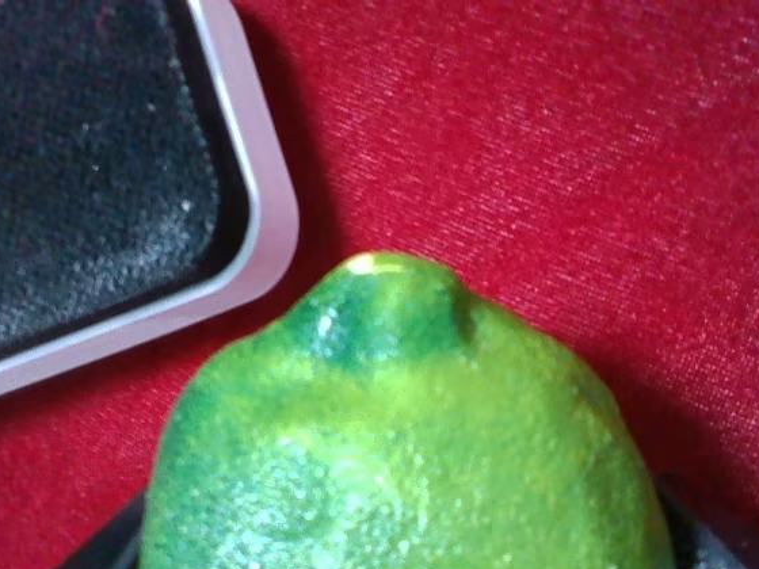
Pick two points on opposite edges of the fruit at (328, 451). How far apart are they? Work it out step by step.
True size ≈ 5.1 cm
Edges: (159, 451), (636, 451)
Size in the image = 636 - 159 = 477 px
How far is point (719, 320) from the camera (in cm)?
13.0
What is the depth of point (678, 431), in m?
0.132
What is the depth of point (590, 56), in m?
0.133
